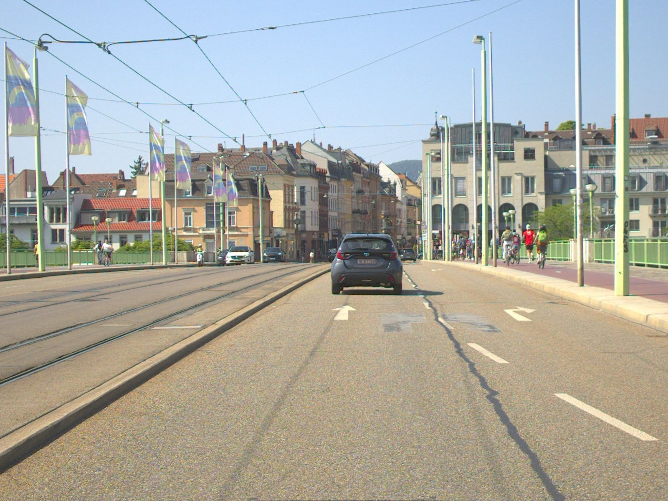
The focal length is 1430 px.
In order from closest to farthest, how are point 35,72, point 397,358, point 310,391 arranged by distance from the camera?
point 310,391 < point 397,358 < point 35,72

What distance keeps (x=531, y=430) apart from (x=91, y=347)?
821 cm

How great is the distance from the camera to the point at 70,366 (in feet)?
49.9

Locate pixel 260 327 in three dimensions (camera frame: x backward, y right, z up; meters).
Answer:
(-22.22, -1.14, -1.19)

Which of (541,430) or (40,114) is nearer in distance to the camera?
(541,430)

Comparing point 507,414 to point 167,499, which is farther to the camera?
point 507,414

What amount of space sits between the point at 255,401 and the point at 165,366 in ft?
8.37

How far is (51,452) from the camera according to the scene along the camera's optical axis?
31.9 ft

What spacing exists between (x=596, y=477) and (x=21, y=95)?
5581 centimetres

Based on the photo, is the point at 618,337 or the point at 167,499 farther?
the point at 618,337

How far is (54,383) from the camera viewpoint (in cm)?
1359

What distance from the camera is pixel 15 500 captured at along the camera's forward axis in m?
8.05

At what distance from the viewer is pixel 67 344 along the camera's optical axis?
60.7 feet

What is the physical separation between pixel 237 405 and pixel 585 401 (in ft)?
10.3

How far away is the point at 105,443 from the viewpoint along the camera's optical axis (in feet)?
33.4

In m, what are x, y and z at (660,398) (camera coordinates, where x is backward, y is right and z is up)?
(-13.10, 3.00, -1.35)

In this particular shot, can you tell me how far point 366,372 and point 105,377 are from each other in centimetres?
292

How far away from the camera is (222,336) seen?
19.7 metres

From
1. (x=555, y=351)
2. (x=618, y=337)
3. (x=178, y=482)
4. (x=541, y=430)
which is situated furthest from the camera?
(x=618, y=337)

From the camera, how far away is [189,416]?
464 inches

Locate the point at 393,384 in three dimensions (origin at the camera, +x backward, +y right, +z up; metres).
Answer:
(-14.20, 0.59, -1.32)

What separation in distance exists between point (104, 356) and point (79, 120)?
58897mm

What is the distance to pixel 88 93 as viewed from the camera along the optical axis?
73995mm
